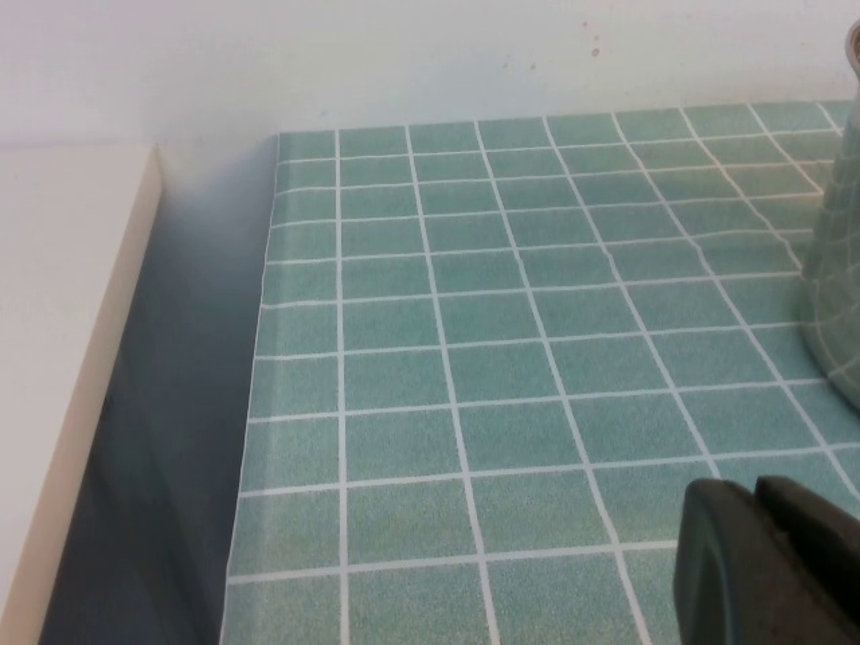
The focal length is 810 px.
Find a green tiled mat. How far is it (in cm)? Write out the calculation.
Position in the image: (511, 350)
Edge pixels: (255, 374), (818, 372)
Size in the image = √((818 − 255)² + (374 − 372)²) = 563 px
Physical size ≈ 26.1 cm
Distance from the camera = focal length × physical size / size in the image = 810 × 26.1 / 563 = 37.6 cm
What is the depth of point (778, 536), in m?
0.092
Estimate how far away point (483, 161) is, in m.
0.547
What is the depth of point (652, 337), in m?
0.400
